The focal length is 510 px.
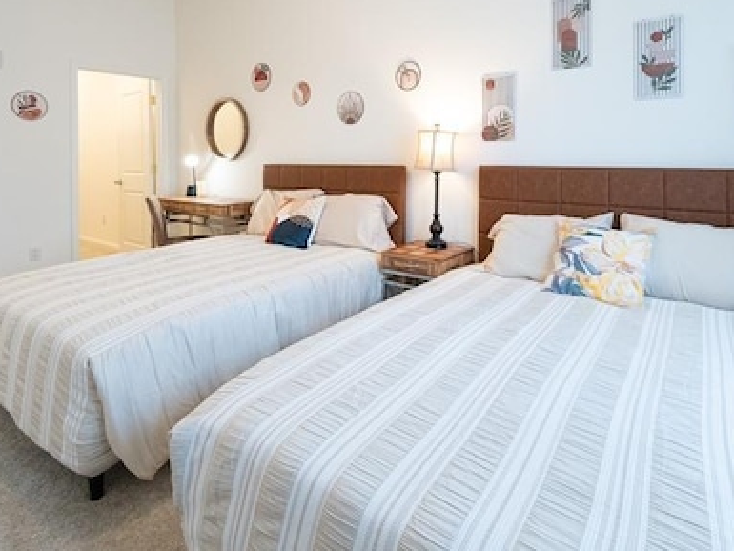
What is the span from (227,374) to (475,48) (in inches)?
95.0

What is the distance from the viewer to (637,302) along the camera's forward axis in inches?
82.6

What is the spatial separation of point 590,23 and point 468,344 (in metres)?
2.06

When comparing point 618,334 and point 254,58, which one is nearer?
point 618,334

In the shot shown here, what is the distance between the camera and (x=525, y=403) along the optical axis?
130 cm

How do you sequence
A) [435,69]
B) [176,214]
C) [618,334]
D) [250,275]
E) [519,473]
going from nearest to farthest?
[519,473] → [618,334] → [250,275] → [435,69] → [176,214]

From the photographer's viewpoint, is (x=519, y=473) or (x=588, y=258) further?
(x=588, y=258)

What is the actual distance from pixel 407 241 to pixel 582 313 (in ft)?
5.73

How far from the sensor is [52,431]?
6.38ft

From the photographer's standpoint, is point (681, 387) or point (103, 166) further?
point (103, 166)

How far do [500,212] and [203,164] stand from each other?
10.7 ft

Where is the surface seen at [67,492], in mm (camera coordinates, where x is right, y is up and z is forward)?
(-1118, -806, 2000)

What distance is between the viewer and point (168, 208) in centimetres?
476

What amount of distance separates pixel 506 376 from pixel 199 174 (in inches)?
173

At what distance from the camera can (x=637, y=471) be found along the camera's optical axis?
1023 mm

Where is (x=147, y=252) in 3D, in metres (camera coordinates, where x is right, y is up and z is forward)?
(-1.39, 0.16, 3.28)

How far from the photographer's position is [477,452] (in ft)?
3.62

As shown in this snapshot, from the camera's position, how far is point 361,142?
3.75 metres

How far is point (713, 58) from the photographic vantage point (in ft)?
7.67

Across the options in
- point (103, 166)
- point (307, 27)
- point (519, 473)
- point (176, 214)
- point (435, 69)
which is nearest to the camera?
point (519, 473)

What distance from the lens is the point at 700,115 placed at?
2.41 meters

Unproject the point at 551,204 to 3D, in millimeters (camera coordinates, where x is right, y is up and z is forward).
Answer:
(1057, 409, 2831)

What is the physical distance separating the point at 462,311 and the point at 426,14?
227 centimetres
